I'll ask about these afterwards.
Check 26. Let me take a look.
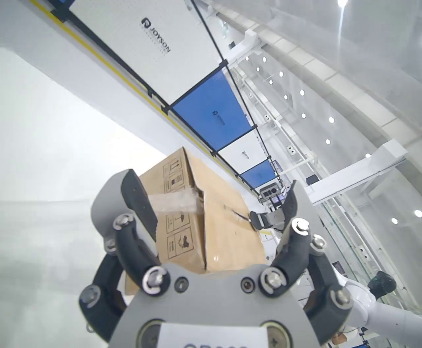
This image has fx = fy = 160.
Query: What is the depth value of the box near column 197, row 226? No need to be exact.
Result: 24 centimetres
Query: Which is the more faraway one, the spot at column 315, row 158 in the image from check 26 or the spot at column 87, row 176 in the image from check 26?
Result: the spot at column 315, row 158 in the image from check 26
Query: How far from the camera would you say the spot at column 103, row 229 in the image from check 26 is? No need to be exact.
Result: 8 centimetres
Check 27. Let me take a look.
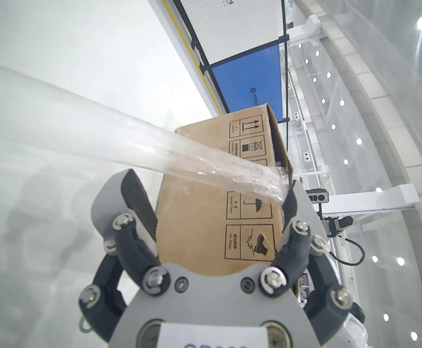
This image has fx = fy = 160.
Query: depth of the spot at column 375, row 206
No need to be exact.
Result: 378 centimetres
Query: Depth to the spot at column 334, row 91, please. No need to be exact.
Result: 537 centimetres
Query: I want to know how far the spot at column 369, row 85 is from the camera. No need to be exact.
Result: 418 centimetres
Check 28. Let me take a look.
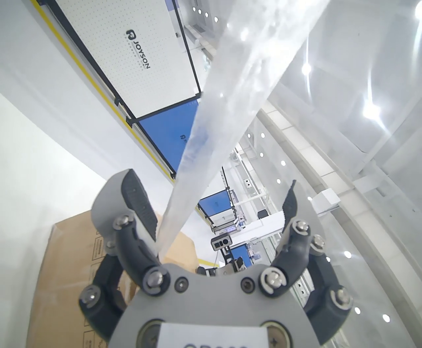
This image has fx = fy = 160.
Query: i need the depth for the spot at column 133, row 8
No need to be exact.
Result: 139 centimetres
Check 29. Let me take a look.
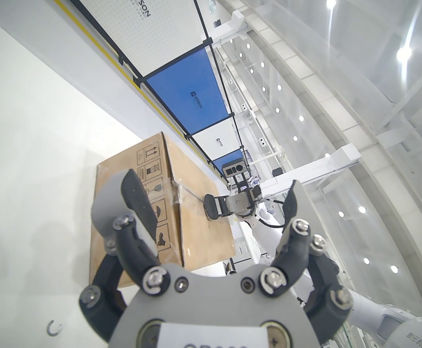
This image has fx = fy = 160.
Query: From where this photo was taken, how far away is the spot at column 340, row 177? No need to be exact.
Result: 516 centimetres
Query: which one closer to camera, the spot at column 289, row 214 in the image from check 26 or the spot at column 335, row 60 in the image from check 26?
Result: the spot at column 289, row 214 in the image from check 26
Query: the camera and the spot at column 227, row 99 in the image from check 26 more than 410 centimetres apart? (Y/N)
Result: N
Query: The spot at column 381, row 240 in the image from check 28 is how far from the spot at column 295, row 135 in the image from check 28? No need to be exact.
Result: 397 centimetres
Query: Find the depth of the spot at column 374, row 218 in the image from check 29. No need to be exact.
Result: 434 centimetres
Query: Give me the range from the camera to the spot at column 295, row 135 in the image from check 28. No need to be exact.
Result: 571 centimetres
